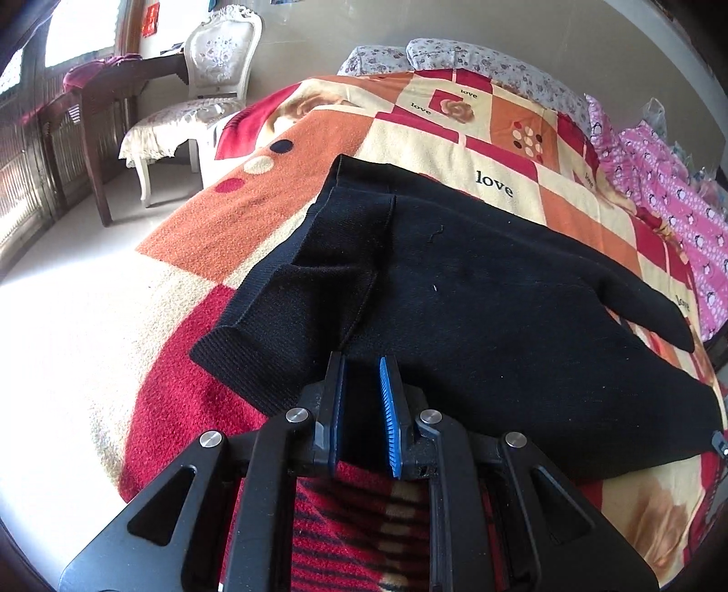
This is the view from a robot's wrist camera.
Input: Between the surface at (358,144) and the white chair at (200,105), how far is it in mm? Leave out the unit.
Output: 1066
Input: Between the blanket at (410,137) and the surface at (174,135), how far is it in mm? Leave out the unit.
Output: 1030
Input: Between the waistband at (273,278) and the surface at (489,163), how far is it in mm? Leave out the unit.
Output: 354
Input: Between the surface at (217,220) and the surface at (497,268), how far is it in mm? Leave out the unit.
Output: 216
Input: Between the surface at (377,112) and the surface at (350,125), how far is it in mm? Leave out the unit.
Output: 65
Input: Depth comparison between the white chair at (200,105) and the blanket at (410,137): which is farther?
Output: white chair
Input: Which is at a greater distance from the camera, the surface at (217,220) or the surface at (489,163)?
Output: surface at (489,163)
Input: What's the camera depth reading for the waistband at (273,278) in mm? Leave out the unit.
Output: 132
